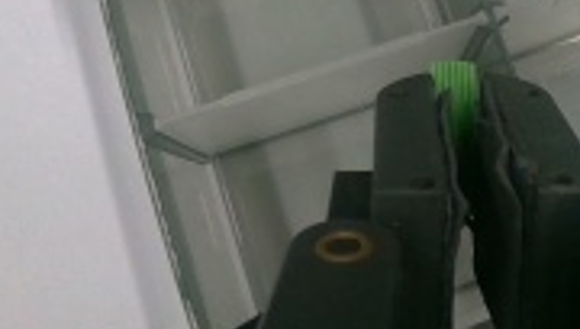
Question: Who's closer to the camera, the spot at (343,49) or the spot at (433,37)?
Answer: The spot at (433,37).

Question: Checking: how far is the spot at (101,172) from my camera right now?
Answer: 17.0 centimetres.

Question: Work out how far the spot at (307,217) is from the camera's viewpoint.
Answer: 16.1 centimetres.

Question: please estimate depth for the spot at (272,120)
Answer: 14.8 centimetres.

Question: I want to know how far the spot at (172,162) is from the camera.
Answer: 16.6 centimetres.

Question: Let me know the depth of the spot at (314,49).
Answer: 16.6 centimetres.

